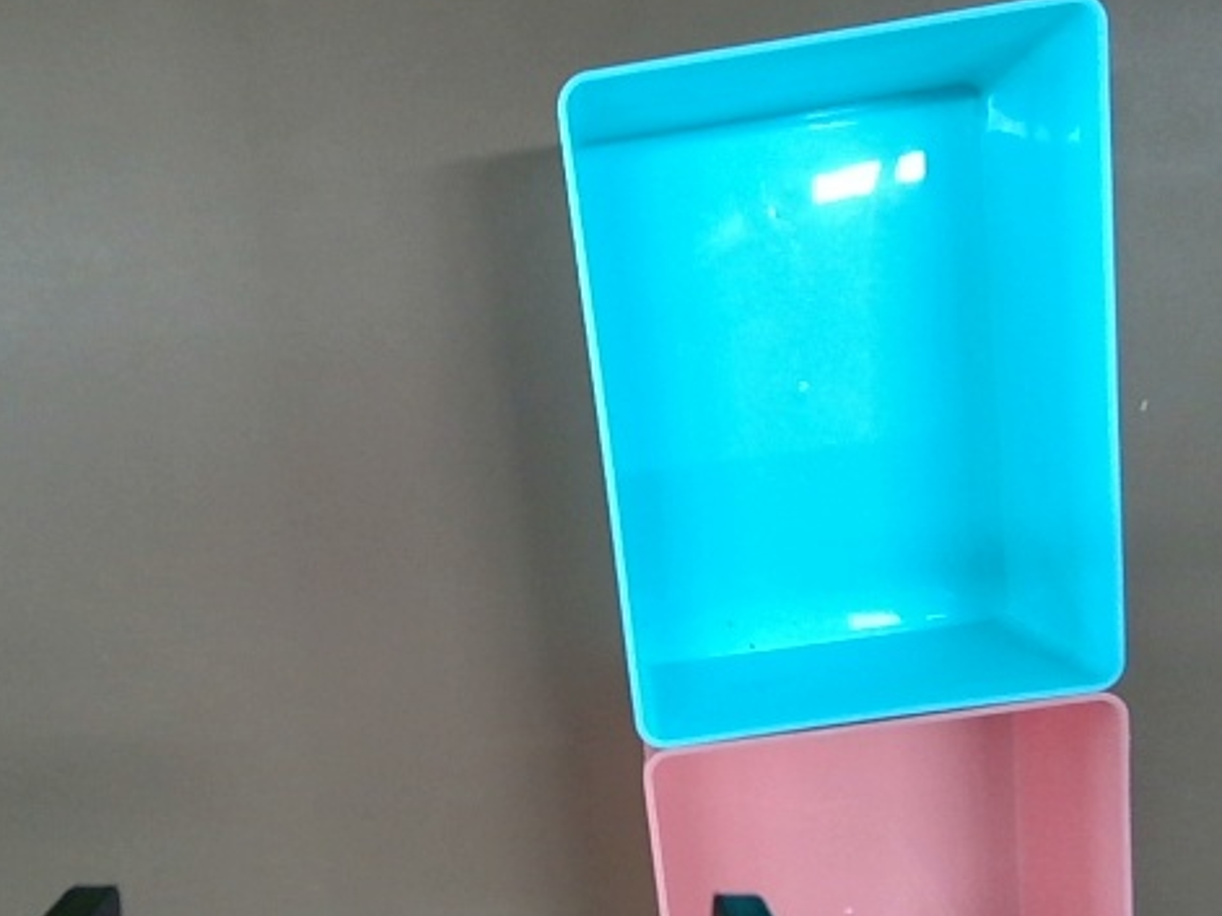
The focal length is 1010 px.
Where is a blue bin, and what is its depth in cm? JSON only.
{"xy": [844, 234], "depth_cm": 53.2}
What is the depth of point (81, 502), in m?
0.569
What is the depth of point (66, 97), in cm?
52.7
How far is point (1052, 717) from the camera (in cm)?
52.3
